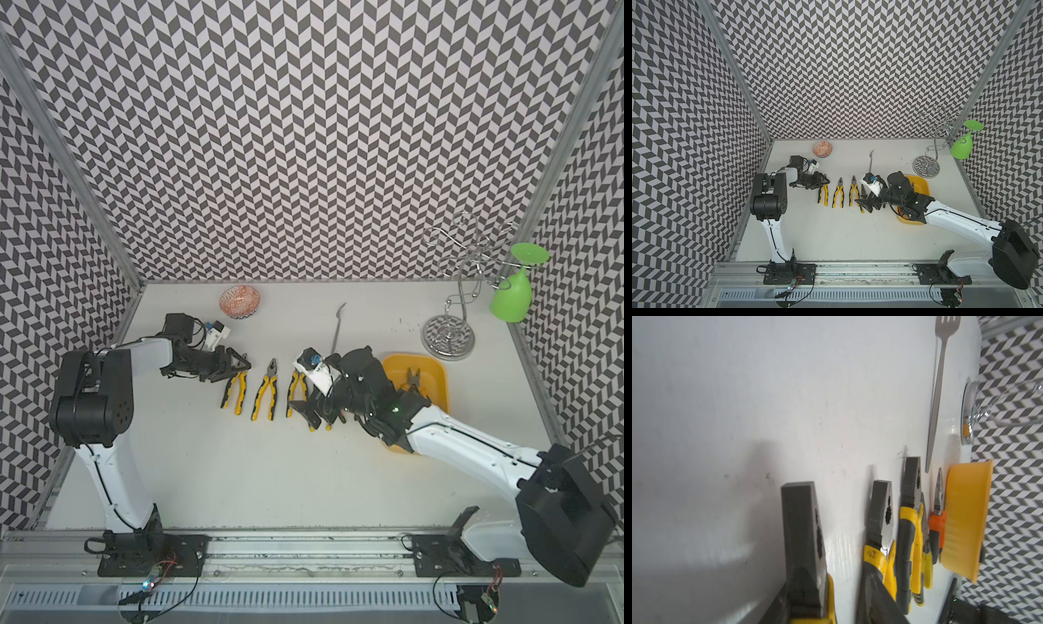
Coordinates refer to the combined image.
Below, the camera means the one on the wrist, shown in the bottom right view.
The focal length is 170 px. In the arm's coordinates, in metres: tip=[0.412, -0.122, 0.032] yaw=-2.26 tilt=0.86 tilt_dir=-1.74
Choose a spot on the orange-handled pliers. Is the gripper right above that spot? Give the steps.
Orange-handled pliers: at (938, 527)
Where the gripper would land: (807, 567)
Gap right in the image ~ 0.264 m
Gap up in the image ~ -0.036 m (measured in the arm's xy plane; from this camera angle, the point appears above the landing spot)
Image right, in the arm's axes = (cos(yaw), sin(yaw)) = (cos(-2.26), sin(-2.26)) = (-0.636, -0.772)
Image up, in the arm's axes = (-sin(yaw), cos(yaw)) = (0.772, -0.636)
Move = gap right * image right + gap up * image up = 0.264 * (-0.636, -0.772) + (-0.036) * (0.772, -0.636) = (-0.196, -0.181) m
Target = tip + move = (0.412, -0.122) + (-0.196, -0.181) = (0.216, -0.303) m
Distance to move = sqrt((-0.196)**2 + (-0.181)**2) = 0.267 m
Lined up (within 0.02 m)? 0.267 >= 0.02, so no
